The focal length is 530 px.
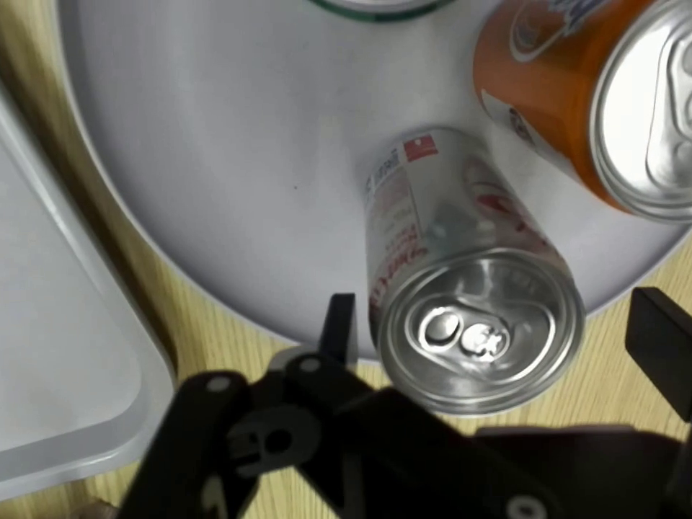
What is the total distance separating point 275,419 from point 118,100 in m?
0.155

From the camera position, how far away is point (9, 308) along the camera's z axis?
0.255 m

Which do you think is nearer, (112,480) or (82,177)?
(82,177)

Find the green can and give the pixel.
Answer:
(383, 6)

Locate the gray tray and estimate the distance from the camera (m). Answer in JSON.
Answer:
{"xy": [16, 253], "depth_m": 0.243}

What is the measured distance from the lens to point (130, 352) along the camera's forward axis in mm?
265

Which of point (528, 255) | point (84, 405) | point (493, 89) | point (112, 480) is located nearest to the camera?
point (528, 255)

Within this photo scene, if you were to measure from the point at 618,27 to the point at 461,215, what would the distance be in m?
0.056

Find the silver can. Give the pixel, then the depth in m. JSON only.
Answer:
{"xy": [465, 274], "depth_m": 0.126}

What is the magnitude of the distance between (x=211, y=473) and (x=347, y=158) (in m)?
0.155

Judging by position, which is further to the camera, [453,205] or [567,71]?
[453,205]

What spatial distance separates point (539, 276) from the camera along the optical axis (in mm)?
125

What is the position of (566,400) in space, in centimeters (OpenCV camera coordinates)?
(12.2, 7.8, 28.0)

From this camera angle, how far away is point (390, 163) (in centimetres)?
19.2

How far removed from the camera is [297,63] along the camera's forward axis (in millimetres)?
205

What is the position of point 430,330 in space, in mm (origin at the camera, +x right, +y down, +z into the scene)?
(22, 18, 134)

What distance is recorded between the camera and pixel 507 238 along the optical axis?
0.126 metres

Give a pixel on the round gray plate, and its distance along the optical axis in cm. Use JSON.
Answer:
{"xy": [238, 166], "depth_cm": 22.3}

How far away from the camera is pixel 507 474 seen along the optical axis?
74 mm

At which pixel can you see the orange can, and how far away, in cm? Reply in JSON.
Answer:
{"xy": [556, 93], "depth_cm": 12.2}

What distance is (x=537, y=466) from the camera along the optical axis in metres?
0.083

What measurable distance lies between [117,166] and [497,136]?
0.152m
